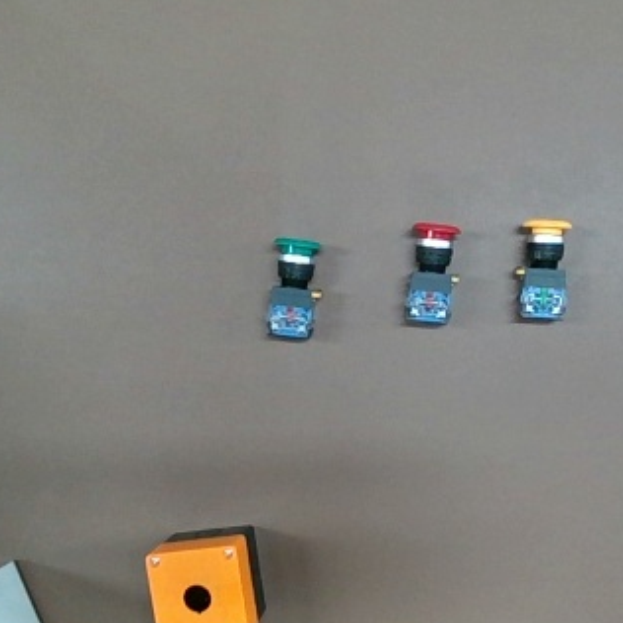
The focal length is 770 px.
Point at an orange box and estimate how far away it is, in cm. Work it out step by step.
Pixel: (206, 570)
Edge pixels: (151, 595), (261, 581)
Apparent size = sqrt((261 - 151)^2 + (595 - 581)^2) = 111 px
Real size: about 8.5 cm
Depth = focal length * real size / apparent size = 770 * 8.5 / 111 = 59.0 cm
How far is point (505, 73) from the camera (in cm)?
60.9
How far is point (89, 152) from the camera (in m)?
0.620
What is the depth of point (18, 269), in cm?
63.0
